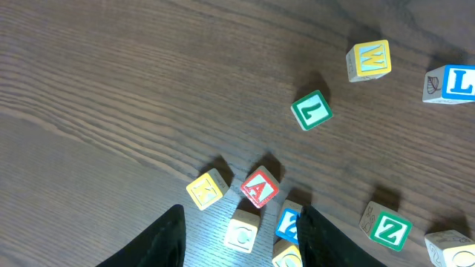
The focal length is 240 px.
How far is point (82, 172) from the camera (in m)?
0.311
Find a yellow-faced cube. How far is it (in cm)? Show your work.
Pixel: (206, 189)
Edges: (193, 199), (222, 179)
Size in pixels = sqrt((222 - 193)^2 + (199 - 179)^2) = 35 px
Actual size: about 3.7 cm
Distance from the camera = focal length * actual size / size in pixels = 240 * 3.7 / 35 = 25.4 cm
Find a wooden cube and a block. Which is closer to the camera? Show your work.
Wooden cube: at (241, 233), depth: about 24.5 cm
Block: at (368, 56), depth: about 22.1 cm
Depths: 22.1 < 24.5
Answer: block
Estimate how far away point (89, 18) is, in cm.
30.4
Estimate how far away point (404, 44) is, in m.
0.243
